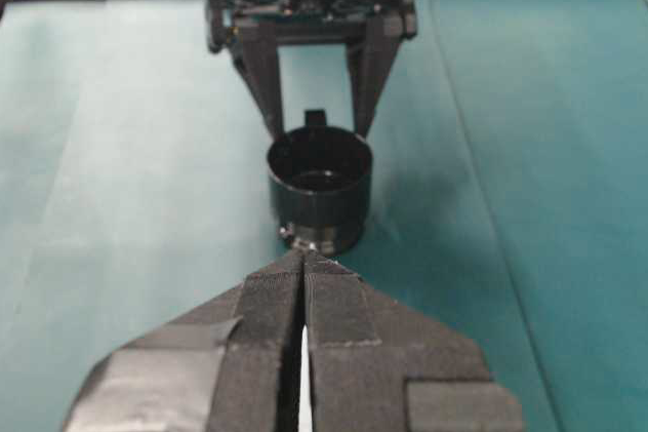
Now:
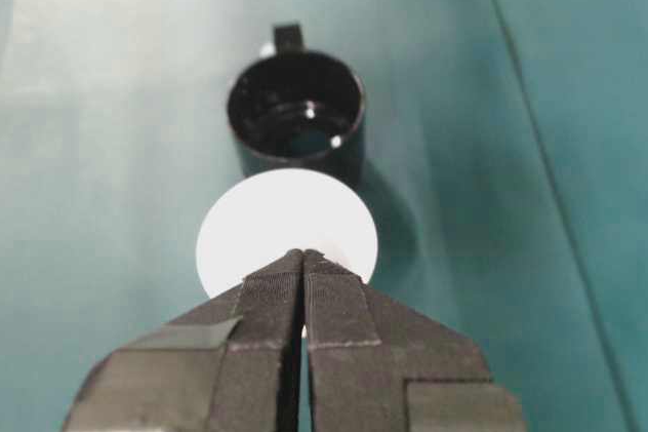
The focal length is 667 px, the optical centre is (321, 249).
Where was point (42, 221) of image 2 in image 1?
[57, 359]
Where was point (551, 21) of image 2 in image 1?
[534, 218]
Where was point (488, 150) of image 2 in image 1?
[479, 325]
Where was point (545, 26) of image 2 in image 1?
[530, 222]
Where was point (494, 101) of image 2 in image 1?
[484, 282]
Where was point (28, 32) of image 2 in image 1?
[69, 192]
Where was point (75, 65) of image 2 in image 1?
[107, 222]
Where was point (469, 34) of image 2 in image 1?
[462, 223]
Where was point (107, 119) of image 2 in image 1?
[130, 271]
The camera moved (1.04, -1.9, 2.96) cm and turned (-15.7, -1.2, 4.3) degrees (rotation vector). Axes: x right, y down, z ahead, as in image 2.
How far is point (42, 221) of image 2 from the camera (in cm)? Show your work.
In image 1: (57, 359)
Lens distortion: small
Without the rotation = (57, 359) rotated by (15.7, 1.2, -4.3) degrees = (78, 194)
Parallax in x = 78 − 42 = 36 px
Pixels from centre = 78 − 321 = -243 px
Depth = (focal length × move right − pixels from centre × move ahead) ÷ parallax = (667 × 1.04 − (-243) × 2.96) ÷ 36 = (693.68 − (-719.28)) ÷ 36 = 1412.96 ÷ 36 = 39.2 cm
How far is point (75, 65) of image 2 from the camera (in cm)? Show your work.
In image 1: (107, 222)
Lens distortion: small
Without the rotation = (107, 222) rotated by (15.7, 1.2, -4.3) degrees = (104, 50)
Parallax in x = 104 − 75 = 29 px
Pixels from centre = 104 − 321 = -217 px
Depth = (focal length × move right − pixels from centre × move ahead) ÷ parallax = (667 × 1.04 − (-217) × 2.96) ÷ 29 = (693.68 − (-642.32)) ÷ 29 = 1336 ÷ 29 = 46.1 cm
